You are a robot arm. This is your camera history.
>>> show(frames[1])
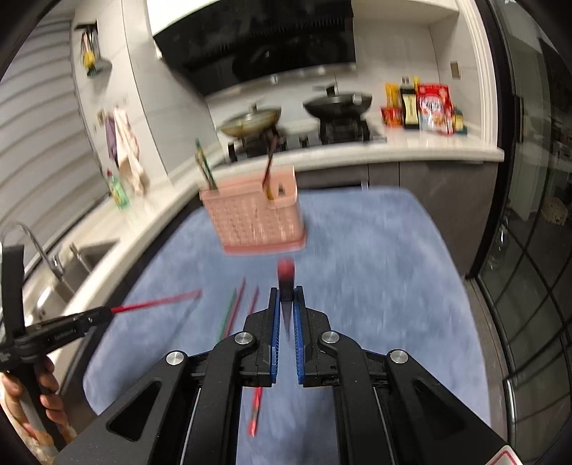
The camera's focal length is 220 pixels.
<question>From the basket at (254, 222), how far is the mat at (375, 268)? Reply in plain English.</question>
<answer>Measured in 3D, the distance from the basket at (254, 222) to the mat at (375, 268) is 24.0 centimeters.</answer>
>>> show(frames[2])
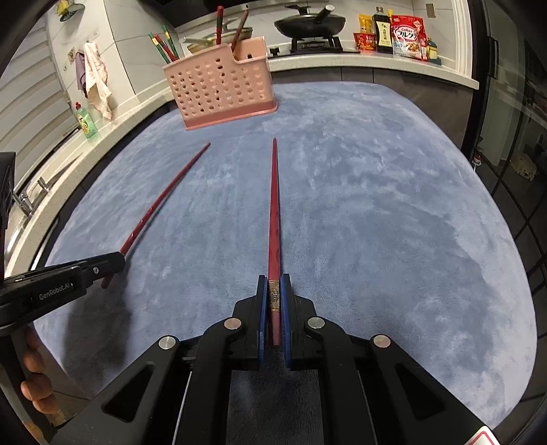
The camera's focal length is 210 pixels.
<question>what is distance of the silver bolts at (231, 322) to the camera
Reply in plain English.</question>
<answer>The distance between the camera and the silver bolts at (231, 322) comes out to 7.6 centimeters.</answer>
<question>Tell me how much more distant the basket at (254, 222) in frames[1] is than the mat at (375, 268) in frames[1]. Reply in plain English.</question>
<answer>With the mat at (375, 268) in frames[1] set to zero depth, the basket at (254, 222) in frames[1] sits at 6.4 centimeters.</answer>
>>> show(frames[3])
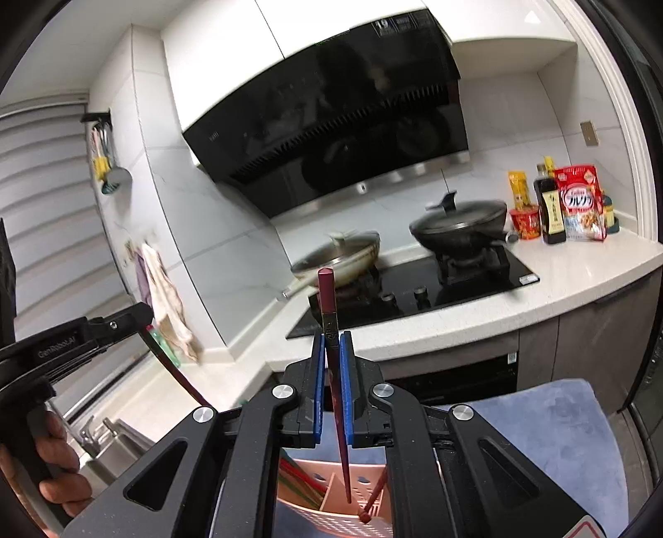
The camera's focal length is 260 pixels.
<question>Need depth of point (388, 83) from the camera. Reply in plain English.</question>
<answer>Relative to the camera, point (388, 83) sits at a depth of 55.0 centimeters.</answer>
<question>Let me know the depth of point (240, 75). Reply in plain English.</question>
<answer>Relative to the camera, point (240, 75) sits at a depth of 57.6 centimeters.</answer>
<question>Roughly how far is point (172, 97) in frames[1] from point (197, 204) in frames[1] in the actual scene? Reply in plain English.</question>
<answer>Point (172, 97) in frames[1] and point (197, 204) in frames[1] sit about 60.0 centimeters from each other.</answer>
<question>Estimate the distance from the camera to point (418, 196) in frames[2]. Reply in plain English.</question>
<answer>Judging by eye, point (418, 196) in frames[2] is 16.1 centimeters from the camera.</answer>
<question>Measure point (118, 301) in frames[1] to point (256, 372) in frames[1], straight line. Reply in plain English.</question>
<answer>The Euclidean distance from point (118, 301) in frames[1] to point (256, 372) in frames[1] measures 60.7 centimeters.</answer>
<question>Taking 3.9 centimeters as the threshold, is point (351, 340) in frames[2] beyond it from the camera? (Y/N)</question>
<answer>Y.</answer>
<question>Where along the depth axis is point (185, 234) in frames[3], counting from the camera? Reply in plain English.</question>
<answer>The range from the camera to point (185, 234) in frames[3] is 70.1 centimeters.</answer>
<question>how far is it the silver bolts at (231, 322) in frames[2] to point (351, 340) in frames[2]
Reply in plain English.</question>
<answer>The silver bolts at (231, 322) in frames[2] and point (351, 340) in frames[2] are 4.7 centimeters apart.</answer>
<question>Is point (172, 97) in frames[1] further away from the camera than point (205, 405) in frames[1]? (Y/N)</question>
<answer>Y.</answer>
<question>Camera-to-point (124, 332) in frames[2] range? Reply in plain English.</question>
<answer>The distance between the lens and point (124, 332) in frames[2] is 12.7 centimeters.</answer>
